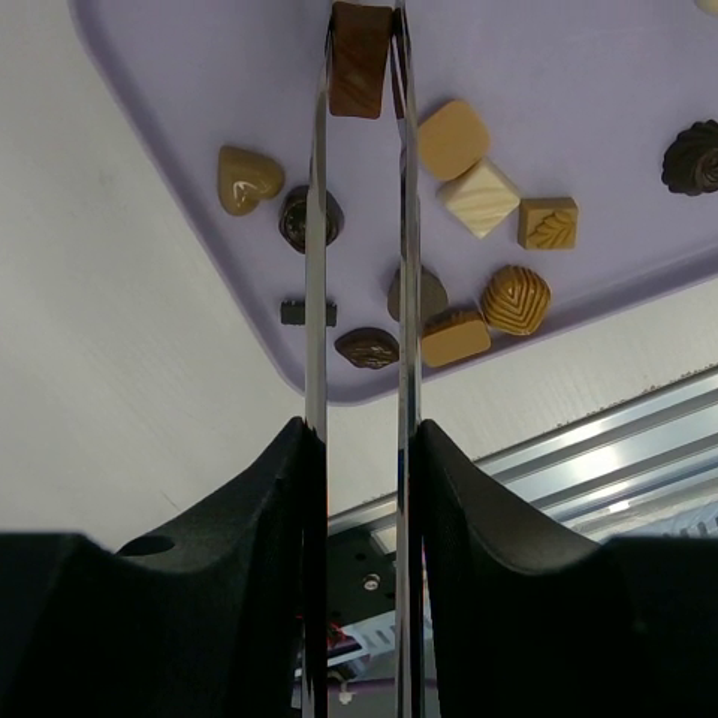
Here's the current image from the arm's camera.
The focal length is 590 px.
To move the view from the brown oblong chocolate seen at (362, 26) over to the dark brown chocolate seen at (700, 160), should the frame pan right or left? Right
If a laser pointer's dot moved from the brown oblong chocolate seen at (362, 26) to the dark brown chocolate seen at (700, 160) on a screen displaying this picture, would it travel right or left? Right
